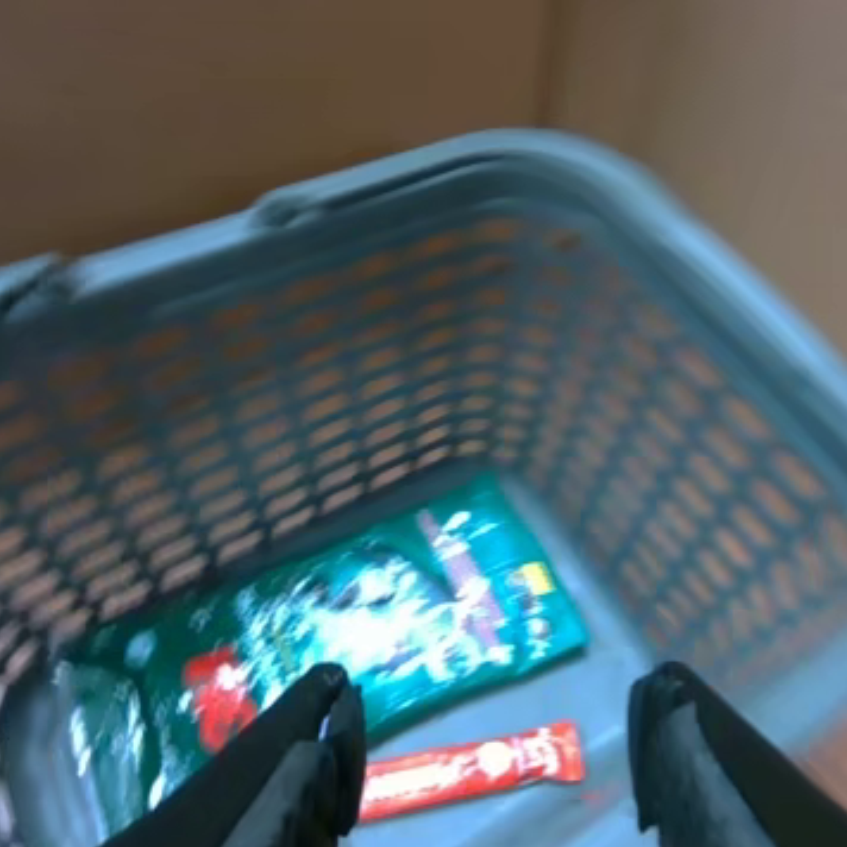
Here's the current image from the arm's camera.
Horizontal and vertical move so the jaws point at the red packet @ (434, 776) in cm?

Translate 4.0 cm left and 29.4 cm down.

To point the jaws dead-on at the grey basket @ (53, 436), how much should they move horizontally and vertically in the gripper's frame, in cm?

Go 20.6 cm left and 8.5 cm down.

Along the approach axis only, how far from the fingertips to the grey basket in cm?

I'd say 24.2 cm.

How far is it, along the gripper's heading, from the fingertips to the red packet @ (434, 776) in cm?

About 23.2 cm.

